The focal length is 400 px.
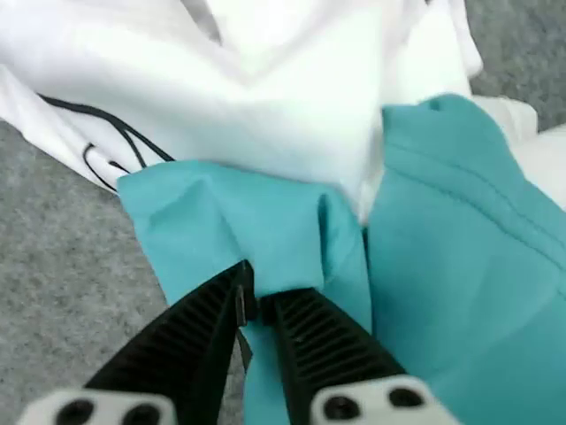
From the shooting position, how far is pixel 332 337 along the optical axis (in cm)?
9.5

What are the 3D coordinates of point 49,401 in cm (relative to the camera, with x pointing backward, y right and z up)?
(-7.3, -4.0, -3.5)

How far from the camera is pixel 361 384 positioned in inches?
3.05

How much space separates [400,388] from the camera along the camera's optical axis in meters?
0.08

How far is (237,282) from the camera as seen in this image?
12.2cm

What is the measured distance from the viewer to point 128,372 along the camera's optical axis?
0.08 metres

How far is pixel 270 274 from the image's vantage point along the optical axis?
4.86 inches

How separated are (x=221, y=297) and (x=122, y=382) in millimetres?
38

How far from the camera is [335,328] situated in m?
0.10

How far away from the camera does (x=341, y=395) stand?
75 mm

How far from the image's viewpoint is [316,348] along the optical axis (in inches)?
3.68

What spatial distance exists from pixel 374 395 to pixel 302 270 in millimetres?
52

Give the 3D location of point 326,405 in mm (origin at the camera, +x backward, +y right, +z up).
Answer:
(-74, 10, -36)

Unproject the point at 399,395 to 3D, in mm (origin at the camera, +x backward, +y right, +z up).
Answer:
(-77, 24, -36)
